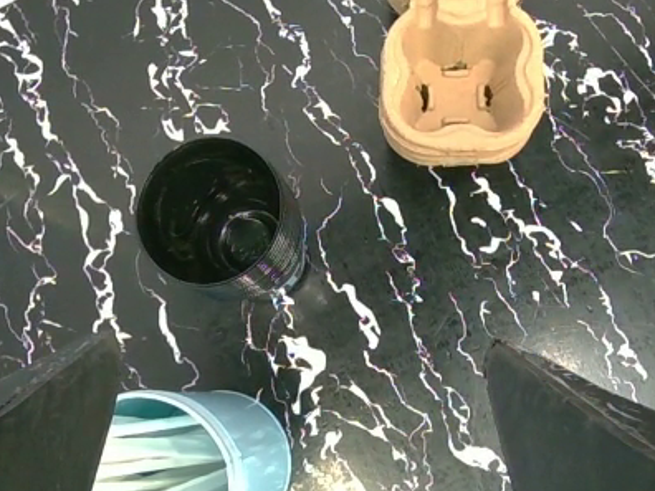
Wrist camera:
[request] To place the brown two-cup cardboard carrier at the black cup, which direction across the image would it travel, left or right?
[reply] left
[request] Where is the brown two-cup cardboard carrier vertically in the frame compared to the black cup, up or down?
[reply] up
